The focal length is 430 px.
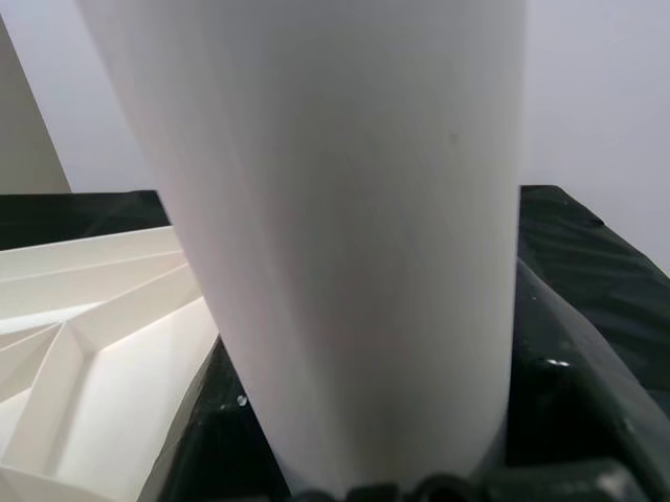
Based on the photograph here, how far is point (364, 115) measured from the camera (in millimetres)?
46

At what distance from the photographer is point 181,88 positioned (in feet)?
0.157

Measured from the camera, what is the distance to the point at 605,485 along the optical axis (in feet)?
0.167

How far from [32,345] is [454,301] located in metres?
0.245

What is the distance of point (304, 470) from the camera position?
2.46 inches

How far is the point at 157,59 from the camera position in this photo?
0.155 ft

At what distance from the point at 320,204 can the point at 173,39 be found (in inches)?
0.93

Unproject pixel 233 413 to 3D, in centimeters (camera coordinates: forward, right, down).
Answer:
(6.1, -1.5, 2.4)

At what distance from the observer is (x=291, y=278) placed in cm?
5.4

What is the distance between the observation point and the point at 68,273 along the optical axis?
0.957 feet

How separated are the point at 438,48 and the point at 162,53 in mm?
30

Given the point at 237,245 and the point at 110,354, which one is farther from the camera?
the point at 110,354

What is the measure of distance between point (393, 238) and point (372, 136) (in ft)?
0.042

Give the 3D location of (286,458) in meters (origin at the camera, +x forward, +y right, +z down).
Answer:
(0.063, -0.008, 0.032)

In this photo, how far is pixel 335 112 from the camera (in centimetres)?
4.6

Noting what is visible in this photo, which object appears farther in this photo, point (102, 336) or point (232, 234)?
point (102, 336)

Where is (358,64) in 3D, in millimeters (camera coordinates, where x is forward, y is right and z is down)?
(44, 2, -19)

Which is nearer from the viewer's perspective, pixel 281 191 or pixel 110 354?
pixel 281 191

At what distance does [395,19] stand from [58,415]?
9.30 inches

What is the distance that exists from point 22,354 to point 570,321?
0.257 m

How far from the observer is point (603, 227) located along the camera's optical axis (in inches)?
18.55
